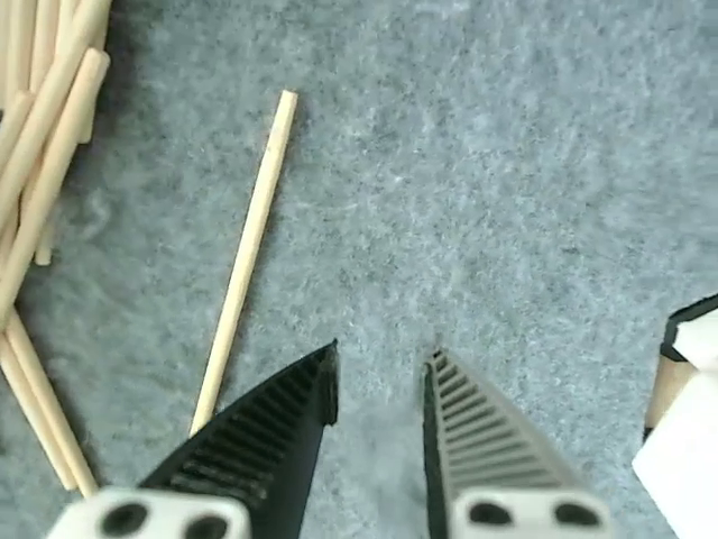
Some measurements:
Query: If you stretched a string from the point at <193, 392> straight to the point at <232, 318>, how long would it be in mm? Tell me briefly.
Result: It's about 37 millimetres.
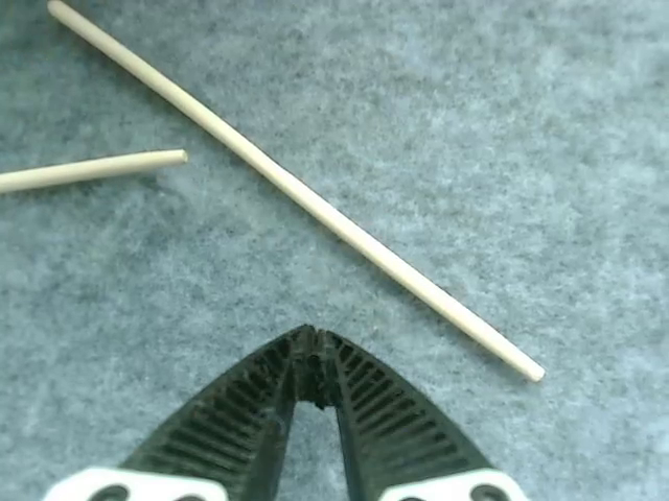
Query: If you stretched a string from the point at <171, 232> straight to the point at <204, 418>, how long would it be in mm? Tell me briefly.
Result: It's about 73 millimetres.
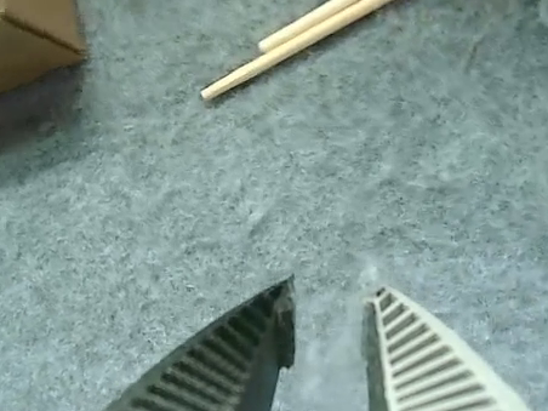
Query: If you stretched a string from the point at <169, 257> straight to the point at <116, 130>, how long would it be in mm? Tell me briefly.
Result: It's about 61 millimetres.
